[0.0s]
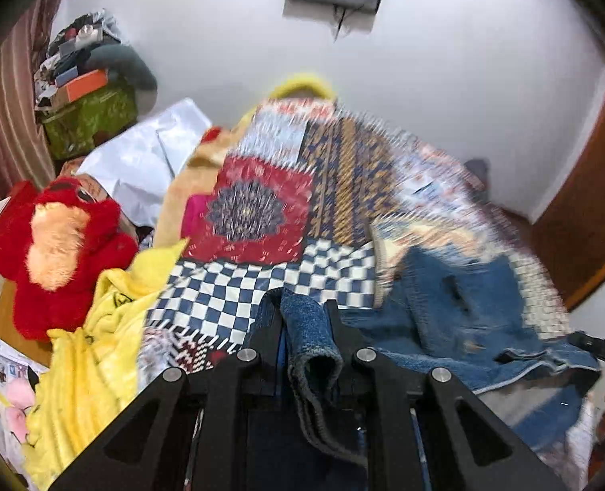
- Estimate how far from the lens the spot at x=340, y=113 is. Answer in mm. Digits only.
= 481
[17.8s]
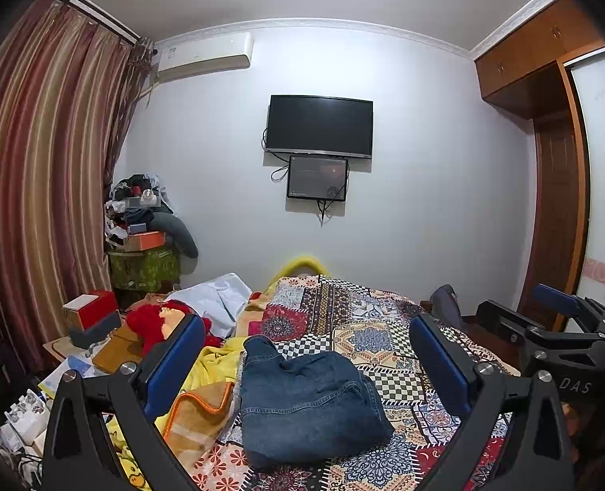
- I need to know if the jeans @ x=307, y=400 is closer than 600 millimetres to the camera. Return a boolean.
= true
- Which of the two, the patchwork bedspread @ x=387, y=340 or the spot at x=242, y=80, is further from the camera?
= spot at x=242, y=80
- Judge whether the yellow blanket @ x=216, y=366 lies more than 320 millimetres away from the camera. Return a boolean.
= true
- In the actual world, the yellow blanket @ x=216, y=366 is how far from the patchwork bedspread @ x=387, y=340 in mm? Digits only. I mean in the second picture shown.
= 463
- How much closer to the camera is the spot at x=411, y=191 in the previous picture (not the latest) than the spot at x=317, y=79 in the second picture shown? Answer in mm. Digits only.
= 1137
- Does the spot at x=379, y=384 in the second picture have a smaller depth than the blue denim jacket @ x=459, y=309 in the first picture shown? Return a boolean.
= false
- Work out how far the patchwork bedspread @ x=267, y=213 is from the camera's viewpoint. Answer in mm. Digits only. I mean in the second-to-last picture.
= 352
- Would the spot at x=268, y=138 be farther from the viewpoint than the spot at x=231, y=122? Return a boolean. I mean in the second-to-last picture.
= false
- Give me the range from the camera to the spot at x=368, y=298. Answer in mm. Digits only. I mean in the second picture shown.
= 1006
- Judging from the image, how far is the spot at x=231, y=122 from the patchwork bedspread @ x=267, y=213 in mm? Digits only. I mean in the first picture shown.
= 1139
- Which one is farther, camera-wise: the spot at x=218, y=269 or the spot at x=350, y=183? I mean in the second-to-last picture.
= spot at x=350, y=183
